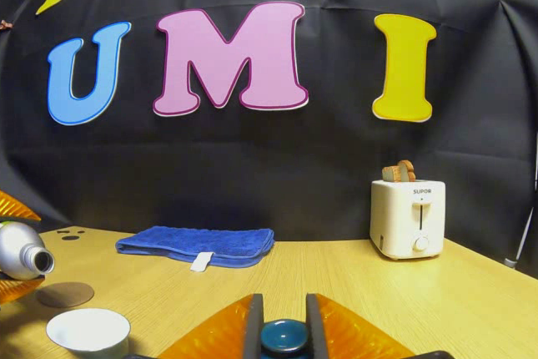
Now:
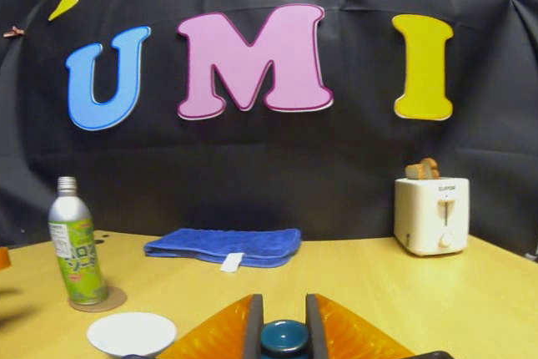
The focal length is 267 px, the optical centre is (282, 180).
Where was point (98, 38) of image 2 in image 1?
[80, 33]
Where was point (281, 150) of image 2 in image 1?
[255, 149]
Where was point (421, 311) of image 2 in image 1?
[390, 317]
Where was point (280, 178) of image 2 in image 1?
[254, 177]
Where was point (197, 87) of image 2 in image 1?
[173, 83]
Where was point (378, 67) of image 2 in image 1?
[357, 66]
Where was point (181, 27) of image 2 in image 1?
[161, 23]
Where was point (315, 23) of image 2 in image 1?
[295, 21]
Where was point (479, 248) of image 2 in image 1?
[455, 252]
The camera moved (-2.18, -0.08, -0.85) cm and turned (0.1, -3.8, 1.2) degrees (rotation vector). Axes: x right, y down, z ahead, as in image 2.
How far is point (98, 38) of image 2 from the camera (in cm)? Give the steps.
Same point in image 1: (80, 33)
Lens distortion: too large to triangulate
Estimated depth ≈ 55.9 cm
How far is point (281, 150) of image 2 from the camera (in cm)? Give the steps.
Same point in image 1: (255, 149)
Lens distortion: small
Corrected for the turn = (255, 149) rotated by (-0.1, 3.8, -1.2) degrees = (272, 150)
Disparity in x = 272 - 281 = -9 px, too small to triangulate
Estimated depth ≈ 64.3 cm
